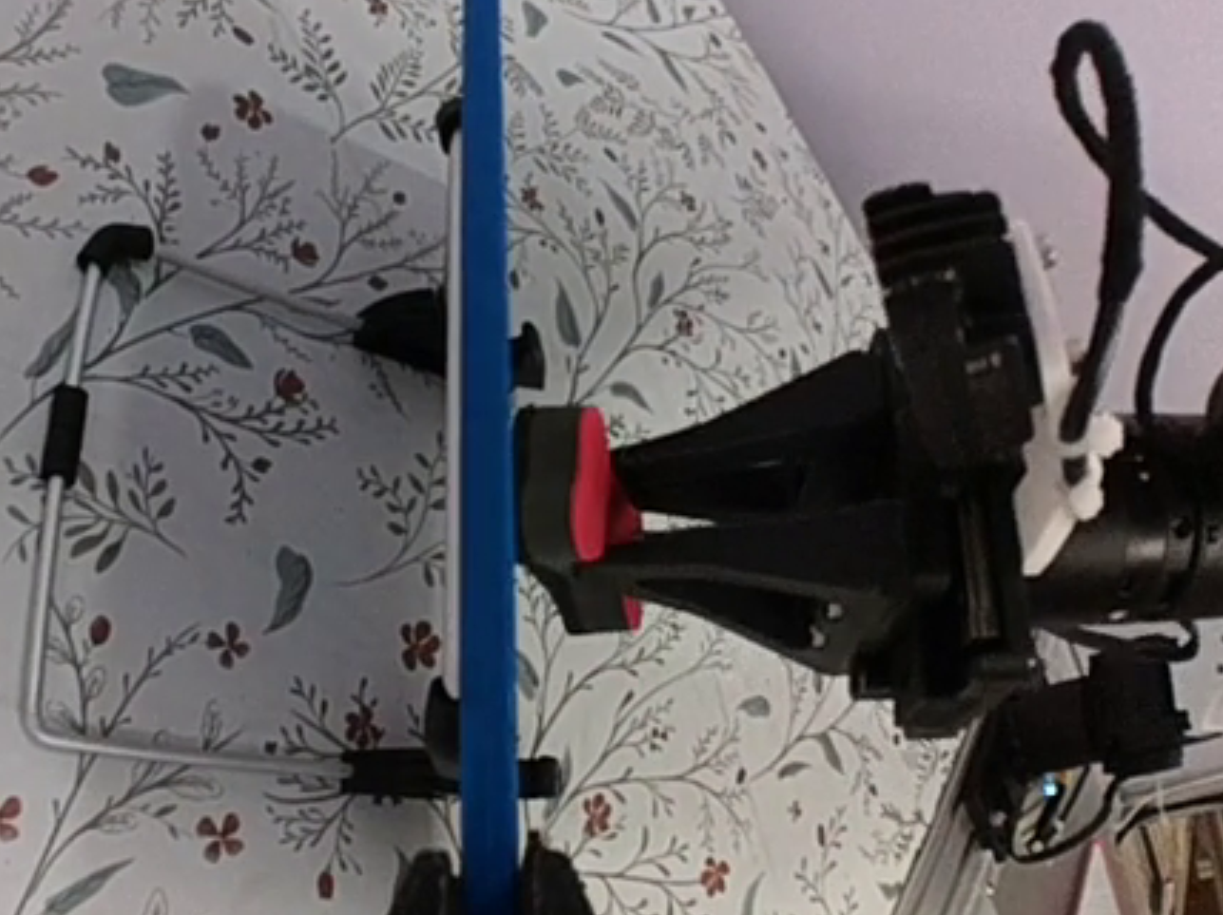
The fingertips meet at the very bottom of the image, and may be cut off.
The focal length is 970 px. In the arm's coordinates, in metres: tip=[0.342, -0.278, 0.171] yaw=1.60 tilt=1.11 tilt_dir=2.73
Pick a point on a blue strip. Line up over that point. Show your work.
Blue strip: at (483, 295)
Where the gripper would land: (45, 852)
Error right in the image ≈ -0.009 m, after correcting for the viewing angle (in raw pixels, the point is right of the landing spot)
Error up in the image ≈ 0.066 m
Image right, in the arm's axes = (cos(yaw), sin(yaw)) = (cos(1.60), sin(1.60)) = (-0.029, 1.000)
Image up, in the arm's axes = (-sin(yaw), cos(yaw)) = (-1.000, -0.029)
Move = error right * image right + error up * image up = -0.009 * (-0.029, 1.000) + 0.066 * (-1.000, -0.029) = (-0.066, -0.011) m
Target = tip + move = (0.342, -0.278) + (-0.066, -0.011) = (0.276, -0.289) m
Distance to move = sqrt((-0.066)^2 + (-0.011)^2) = 0.067 m
Lined up before moving (within 0.02 m)? 0.067 >= 0.02, so no
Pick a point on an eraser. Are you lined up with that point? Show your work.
Eraser: at (574, 520)
Where the gripper would land: (45, 852)
Error right in the image ≈ 0.081 m
Error up in the image ≈ 0.083 m
Image right, in the arm's axes = (cos(yaw), sin(yaw)) = (cos(1.60), sin(1.60)) = (-0.029, 1.000)
Image up, in the arm's axes = (-sin(yaw), cos(yaw)) = (-1.000, -0.029)
Move = error right * image right + error up * image up = 0.081 * (-0.029, 1.000) + 0.083 * (-1.000, -0.029) = (-0.085, 0.079) m
Target = tip + move = (0.342, -0.278) + (-0.085, 0.079) = (0.257, -0.199) m
Distance to move = sqrt((-0.085)^2 + 0.079^2) = 0.116 m
Lined up (within 0.02 m)? 0.116 >= 0.02, so no
